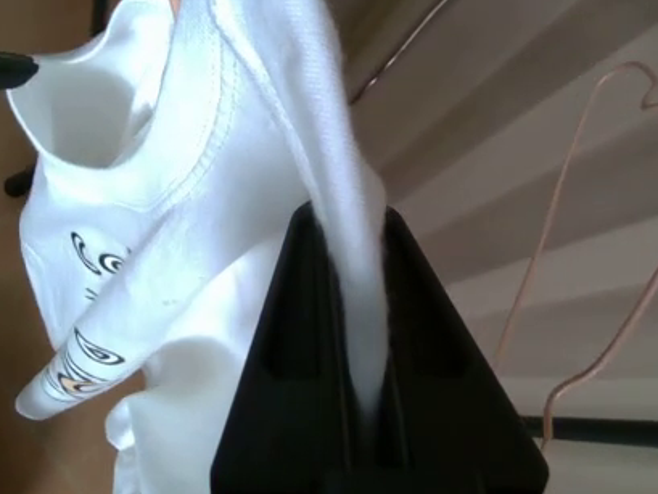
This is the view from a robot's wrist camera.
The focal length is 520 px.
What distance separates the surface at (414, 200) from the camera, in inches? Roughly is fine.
Looks like 41 in.
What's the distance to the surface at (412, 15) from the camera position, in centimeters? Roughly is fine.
That's 81 cm.
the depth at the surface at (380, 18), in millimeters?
Its depth is about 863 mm.
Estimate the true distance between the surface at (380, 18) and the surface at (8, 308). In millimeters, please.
~929 mm
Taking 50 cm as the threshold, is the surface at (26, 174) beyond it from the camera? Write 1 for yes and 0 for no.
1
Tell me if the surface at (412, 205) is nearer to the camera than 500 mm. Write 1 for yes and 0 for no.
0
